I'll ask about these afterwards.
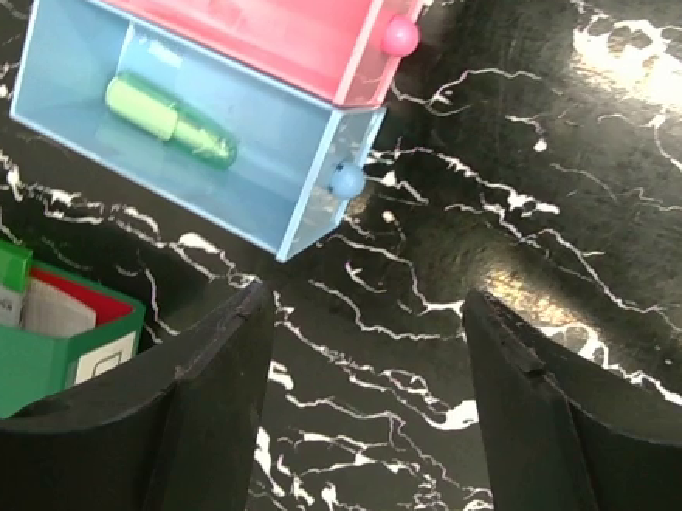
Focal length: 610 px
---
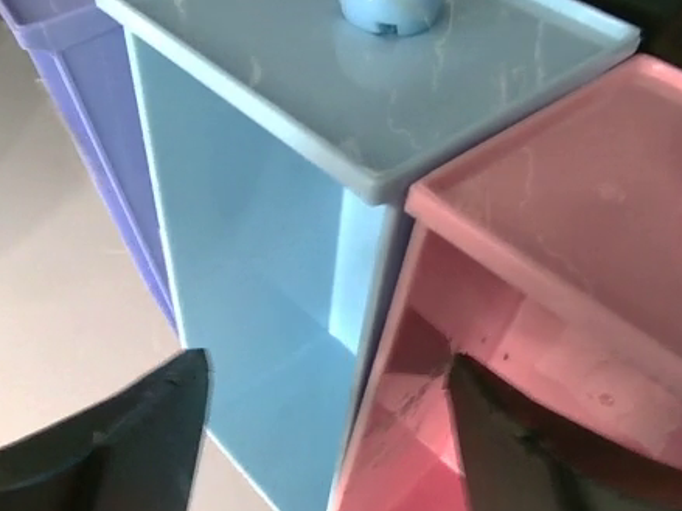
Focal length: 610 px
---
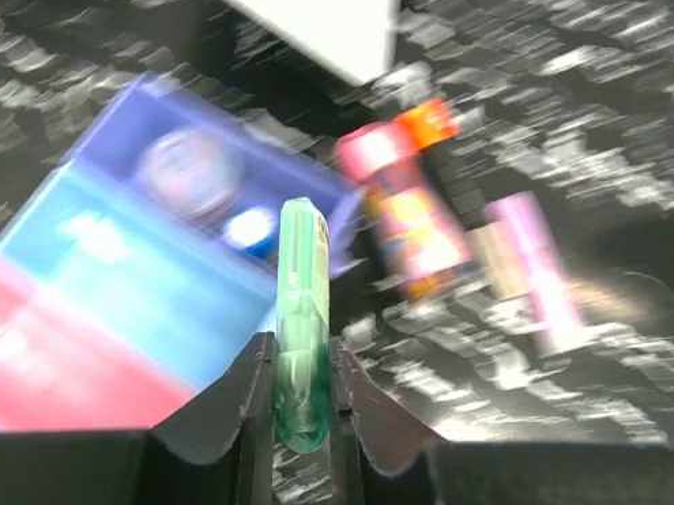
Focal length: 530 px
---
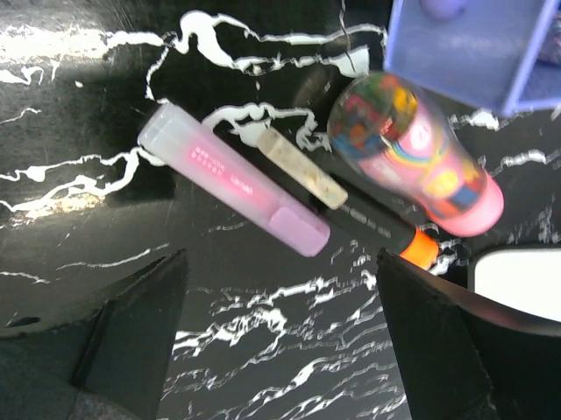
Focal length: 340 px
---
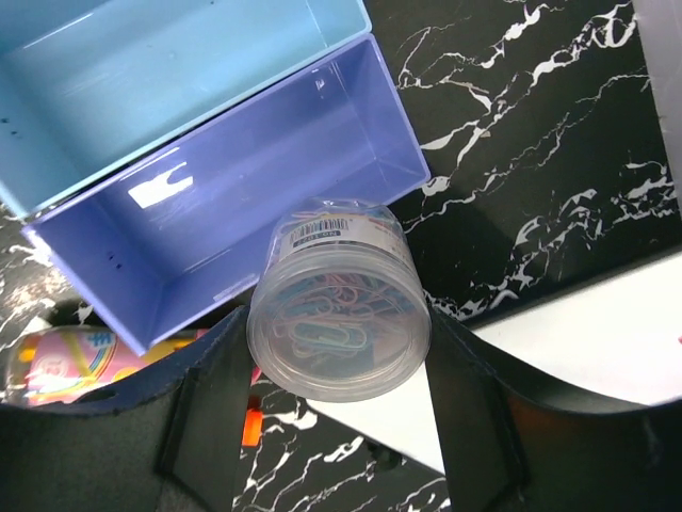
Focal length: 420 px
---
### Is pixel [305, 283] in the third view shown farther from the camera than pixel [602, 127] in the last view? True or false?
false

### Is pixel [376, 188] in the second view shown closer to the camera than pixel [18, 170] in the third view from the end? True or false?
true

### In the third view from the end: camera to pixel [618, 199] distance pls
40.9 cm

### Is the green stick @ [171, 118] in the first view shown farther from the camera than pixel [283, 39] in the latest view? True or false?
true

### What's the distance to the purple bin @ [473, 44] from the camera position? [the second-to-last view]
12.8 cm

